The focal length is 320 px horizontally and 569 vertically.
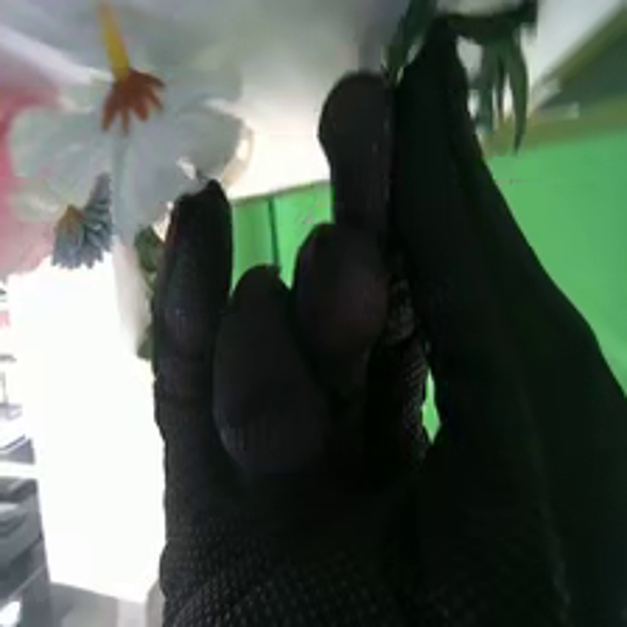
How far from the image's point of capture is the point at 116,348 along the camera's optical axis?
264.5 cm

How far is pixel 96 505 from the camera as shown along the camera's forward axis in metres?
2.751

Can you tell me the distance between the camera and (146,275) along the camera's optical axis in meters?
2.789

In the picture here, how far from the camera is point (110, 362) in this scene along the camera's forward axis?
2.647m

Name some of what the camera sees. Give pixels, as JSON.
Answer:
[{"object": "leafy green sprig", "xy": [508, 71]}, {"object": "small blue-grey bloom", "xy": [85, 230]}]

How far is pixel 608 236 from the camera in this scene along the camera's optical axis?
0.862m

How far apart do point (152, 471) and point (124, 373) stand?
1.768 ft

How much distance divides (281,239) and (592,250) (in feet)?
3.263

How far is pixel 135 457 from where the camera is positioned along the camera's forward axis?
2.734 metres

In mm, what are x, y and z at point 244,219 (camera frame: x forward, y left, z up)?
(1262, 286, 206)

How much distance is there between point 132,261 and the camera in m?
2.727

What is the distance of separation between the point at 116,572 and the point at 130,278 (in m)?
1.474

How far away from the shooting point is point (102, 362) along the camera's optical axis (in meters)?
2.641

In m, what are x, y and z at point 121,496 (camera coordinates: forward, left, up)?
(2.732, 1.696, -0.908)
